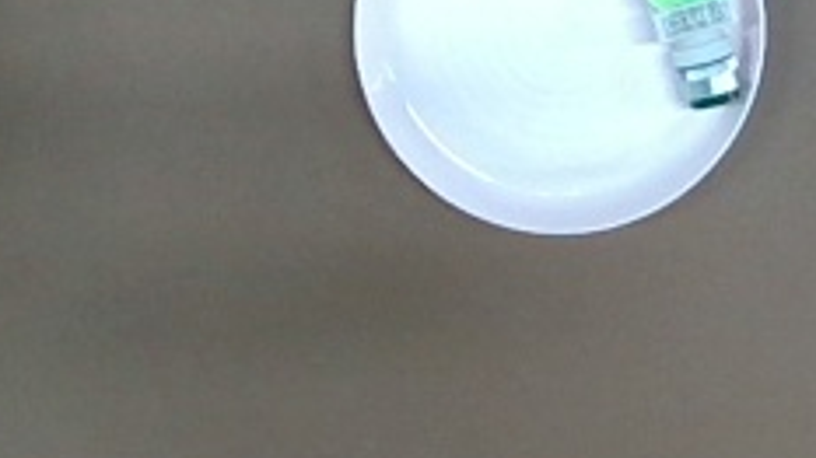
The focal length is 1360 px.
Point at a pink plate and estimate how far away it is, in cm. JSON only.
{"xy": [513, 50], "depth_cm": 61.9}
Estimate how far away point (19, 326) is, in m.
0.641
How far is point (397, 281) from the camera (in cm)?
63.8
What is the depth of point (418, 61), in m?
0.618
